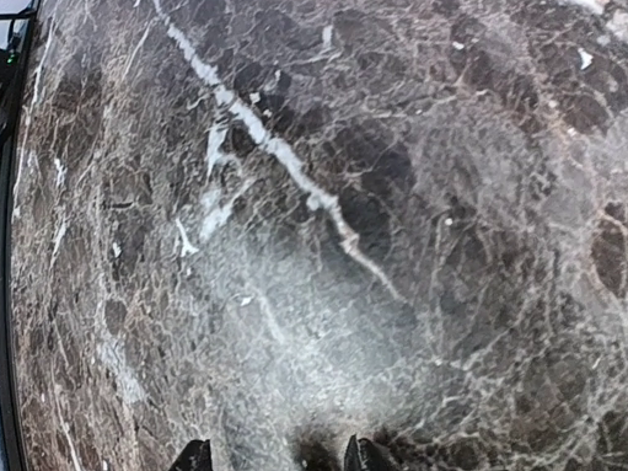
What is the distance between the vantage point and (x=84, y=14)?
27.7cm

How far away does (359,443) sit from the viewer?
88 millimetres

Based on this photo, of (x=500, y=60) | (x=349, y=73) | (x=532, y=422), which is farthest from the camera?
(x=349, y=73)

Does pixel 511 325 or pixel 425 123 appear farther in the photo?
pixel 425 123

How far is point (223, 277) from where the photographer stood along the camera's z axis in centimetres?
13.2

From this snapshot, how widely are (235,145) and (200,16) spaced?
0.271 ft

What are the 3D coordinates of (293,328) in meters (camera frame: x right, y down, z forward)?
(-0.006, 0.026, 0.114)

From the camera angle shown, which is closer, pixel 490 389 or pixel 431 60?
pixel 490 389

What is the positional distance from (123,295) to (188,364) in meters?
0.048

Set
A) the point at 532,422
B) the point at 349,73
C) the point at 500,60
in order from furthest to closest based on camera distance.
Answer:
the point at 349,73, the point at 500,60, the point at 532,422

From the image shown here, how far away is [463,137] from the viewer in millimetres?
100

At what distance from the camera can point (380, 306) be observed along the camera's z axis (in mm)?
103

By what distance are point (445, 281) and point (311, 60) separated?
3.29 inches

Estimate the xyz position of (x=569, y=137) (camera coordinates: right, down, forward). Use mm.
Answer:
(61, -23, 86)

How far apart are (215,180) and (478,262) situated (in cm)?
9.2

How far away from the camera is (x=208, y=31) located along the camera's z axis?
0.552 feet

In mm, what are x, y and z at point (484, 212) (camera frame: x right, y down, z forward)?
(40, -6, 94)

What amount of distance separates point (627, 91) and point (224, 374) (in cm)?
13.7

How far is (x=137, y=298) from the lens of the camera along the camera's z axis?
0.154 m

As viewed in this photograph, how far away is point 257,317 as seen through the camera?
121 mm

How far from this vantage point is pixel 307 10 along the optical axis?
0.138 m

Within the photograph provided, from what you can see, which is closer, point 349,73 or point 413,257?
point 413,257

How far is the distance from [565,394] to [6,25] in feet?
2.302
